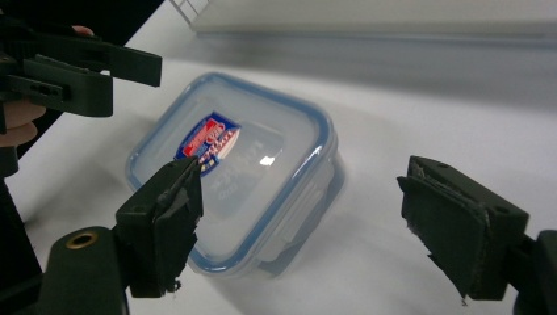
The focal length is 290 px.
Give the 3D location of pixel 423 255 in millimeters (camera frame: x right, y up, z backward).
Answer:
(67, -45, -131)

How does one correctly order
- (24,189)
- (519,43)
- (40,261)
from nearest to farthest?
(519,43) → (40,261) → (24,189)

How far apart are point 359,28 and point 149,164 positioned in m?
0.176

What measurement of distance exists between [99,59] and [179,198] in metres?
0.190

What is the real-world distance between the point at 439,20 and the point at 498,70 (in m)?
0.046

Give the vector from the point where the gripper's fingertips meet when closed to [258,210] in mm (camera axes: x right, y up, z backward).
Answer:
(-17, -16, -10)

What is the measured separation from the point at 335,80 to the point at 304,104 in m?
0.079

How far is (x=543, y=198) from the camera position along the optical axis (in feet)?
0.398

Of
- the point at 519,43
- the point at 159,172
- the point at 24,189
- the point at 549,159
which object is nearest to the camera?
the point at 159,172

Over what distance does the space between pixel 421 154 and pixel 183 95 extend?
15.3 centimetres

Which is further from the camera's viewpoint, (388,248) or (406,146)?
(406,146)

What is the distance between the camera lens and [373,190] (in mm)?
156

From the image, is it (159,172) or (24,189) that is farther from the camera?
(24,189)

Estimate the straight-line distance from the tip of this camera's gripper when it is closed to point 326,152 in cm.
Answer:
1.9

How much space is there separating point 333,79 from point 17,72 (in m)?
0.192

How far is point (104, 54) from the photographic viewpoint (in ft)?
0.688

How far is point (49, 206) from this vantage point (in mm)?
297

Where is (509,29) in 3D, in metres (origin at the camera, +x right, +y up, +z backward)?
(0.125, 0.069, -0.154)

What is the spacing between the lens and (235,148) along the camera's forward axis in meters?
0.145

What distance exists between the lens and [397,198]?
0.488 ft

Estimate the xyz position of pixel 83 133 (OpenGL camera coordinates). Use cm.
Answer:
(-24.1, 3.0, -35.2)

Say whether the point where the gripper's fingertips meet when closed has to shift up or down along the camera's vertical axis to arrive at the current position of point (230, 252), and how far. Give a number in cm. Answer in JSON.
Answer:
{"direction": "down", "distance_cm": 3.3}

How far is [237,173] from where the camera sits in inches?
5.38

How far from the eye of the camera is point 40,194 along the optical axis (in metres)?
0.319

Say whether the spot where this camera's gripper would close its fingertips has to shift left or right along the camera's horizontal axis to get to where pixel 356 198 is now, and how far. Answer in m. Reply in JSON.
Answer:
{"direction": "right", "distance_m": 0.035}

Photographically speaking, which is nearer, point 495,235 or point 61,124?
point 495,235

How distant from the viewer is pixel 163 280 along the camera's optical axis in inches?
2.65
